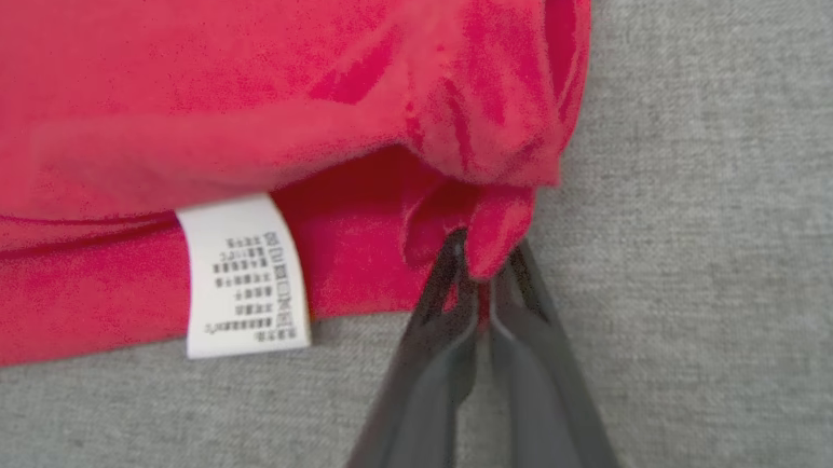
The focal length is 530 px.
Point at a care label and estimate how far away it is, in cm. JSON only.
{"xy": [245, 276], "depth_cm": 10.2}
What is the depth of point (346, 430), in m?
0.094
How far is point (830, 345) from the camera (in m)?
0.082
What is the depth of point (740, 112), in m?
0.096
